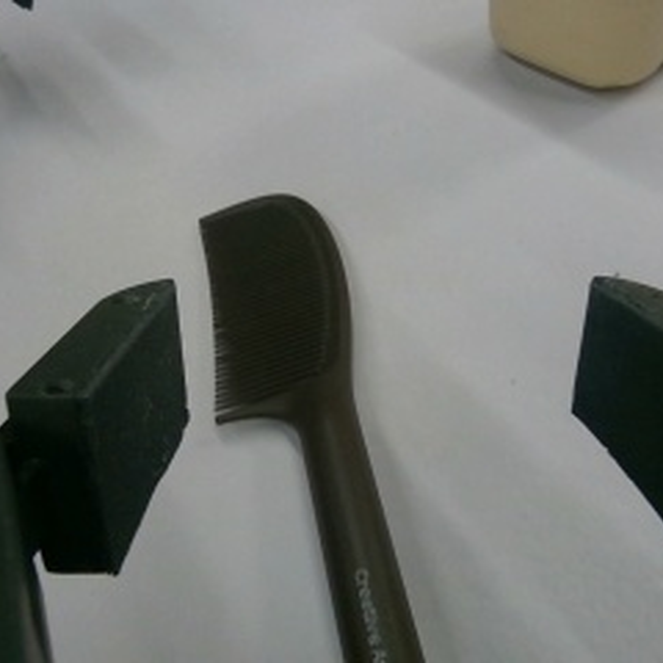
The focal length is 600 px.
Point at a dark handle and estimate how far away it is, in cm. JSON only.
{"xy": [374, 617], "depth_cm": 14.1}
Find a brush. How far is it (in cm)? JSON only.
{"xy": [272, 255], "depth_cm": 23.1}
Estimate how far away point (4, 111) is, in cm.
34.4
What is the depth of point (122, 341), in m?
0.081
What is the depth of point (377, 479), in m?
0.178
